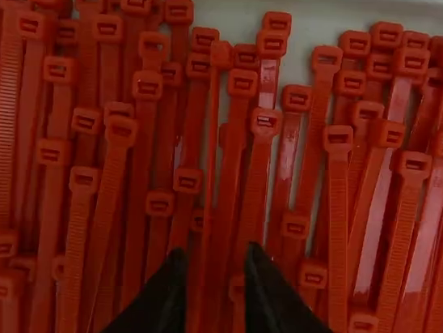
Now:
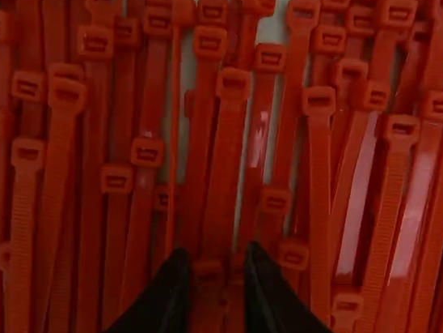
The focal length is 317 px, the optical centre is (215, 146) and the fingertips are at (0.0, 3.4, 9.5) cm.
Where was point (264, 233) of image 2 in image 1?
[285, 254]
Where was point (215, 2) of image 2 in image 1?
[249, 49]
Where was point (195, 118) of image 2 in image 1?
[227, 149]
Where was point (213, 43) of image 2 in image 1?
[246, 83]
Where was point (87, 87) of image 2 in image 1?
[138, 123]
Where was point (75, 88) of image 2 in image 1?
[129, 125]
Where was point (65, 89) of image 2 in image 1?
[121, 126]
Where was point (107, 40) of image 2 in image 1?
[158, 85]
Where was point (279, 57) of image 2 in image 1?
[305, 98]
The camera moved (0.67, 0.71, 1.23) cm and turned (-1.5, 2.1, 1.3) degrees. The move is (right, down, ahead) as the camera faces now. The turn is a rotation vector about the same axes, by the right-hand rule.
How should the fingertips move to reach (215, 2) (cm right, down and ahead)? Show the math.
Match in image 1: (249, 49)
Lens distortion: small
Corrected for the turn = (249, 49) rotated by (1.5, -2.1, -1.3) degrees = (235, 40)
Shift in y = 40 − 2 = 38 px
Pixels from centre = 40 − 146 = -106 px
Depth = (focal length × move down − pixels from centre × move ahead) / shift = (317 × 0.71 − (-106) × 1.23) / 38 = (225.07 − (-130.38)) / 38 = 355.45 / 38 = 9.4 cm
Right of the camera = (x − centre x) × depth / focal length = (215 − 215) × 9.4 / 317 = 0.0 cm
Down from the camera = (y − centre y) × depth / focal length = (2 − 146) × 9.4 / 317 = -4.3 cm
Offset = (right, down, depth) − fingertips = (0.0, -4.3, 9.4) − (0.0, 3.4, 9.5) = (0.0, -7.7, -0.1) cm
Between the fingers? no
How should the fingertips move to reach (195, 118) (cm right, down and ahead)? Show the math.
Match in image 1: (227, 149)
Lens distortion: small
Corrected for the turn = (227, 149) rotated by (1.5, -2.1, -1.3) degrees = (215, 141)
Shift in y = 141 − 118 = 23 px
Pixels from centre = 141 − 146 = -5 px
Depth = (focal length × move down − pixels from centre × move ahead) / shift = (317 × 0.71 − (-5) × 1.23) / 23 = (225.07 − (-6.15)) / 23 = 231.22 / 23 = 10.1 cm
Right of the camera = (x − centre x) × depth / focal length = (195 − 215) × 10.1 / 317 = -0.6 cm
Down from the camera = (y − centre y) × depth / focal length = (118 − 146) × 10.1 / 317 = -0.9 cm
Offset = (right, down, depth) − fingertips = (-0.6, -0.9, 10.1) − (0.0, 3.4, 9.5) = (-0.6, -4.3, 0.6) cm
Between the fingers? no
